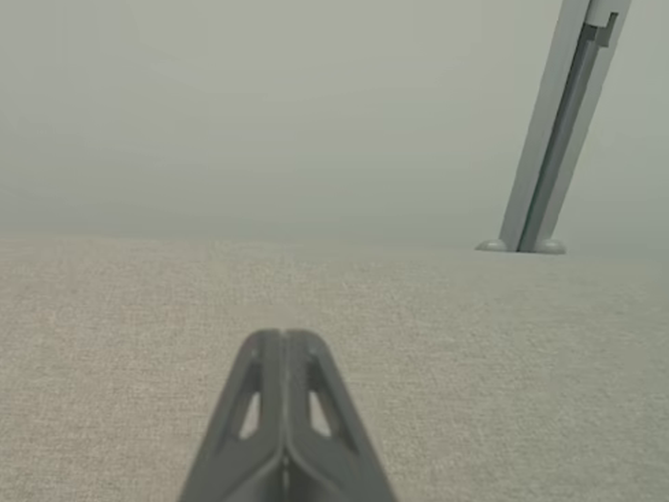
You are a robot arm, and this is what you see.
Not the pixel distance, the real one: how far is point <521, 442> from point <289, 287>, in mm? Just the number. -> 172
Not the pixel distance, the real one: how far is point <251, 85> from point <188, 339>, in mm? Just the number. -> 409
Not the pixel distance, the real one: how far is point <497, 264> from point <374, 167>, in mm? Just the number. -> 309
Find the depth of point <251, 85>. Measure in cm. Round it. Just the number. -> 70
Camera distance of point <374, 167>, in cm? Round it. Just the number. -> 76
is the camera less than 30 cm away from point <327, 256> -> No.
